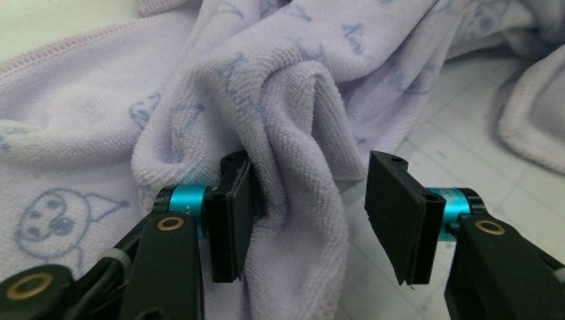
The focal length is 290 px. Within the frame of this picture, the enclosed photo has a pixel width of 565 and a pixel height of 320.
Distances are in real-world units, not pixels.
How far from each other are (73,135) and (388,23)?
0.434 feet

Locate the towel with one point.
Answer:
(293, 134)

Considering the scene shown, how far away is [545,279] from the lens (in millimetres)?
52

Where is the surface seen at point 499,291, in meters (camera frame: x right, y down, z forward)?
(0.037, 0.023, 0.049)

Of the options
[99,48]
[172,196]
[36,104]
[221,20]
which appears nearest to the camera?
[172,196]

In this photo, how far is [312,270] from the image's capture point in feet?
0.315

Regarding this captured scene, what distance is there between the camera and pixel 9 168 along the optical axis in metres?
0.085

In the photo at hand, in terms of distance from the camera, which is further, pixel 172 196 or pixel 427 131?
pixel 427 131

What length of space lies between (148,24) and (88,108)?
0.244 feet

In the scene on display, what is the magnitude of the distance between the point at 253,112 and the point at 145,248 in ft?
0.144

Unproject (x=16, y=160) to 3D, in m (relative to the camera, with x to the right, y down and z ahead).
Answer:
(-0.080, 0.000, 0.087)

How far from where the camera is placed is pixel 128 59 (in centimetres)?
16.1

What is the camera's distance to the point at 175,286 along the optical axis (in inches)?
2.00

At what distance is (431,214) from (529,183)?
10.5cm

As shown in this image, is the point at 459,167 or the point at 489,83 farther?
the point at 489,83

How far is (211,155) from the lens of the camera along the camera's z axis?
86 mm

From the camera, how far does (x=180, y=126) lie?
8.3cm

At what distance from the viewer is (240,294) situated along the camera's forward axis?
0.086m
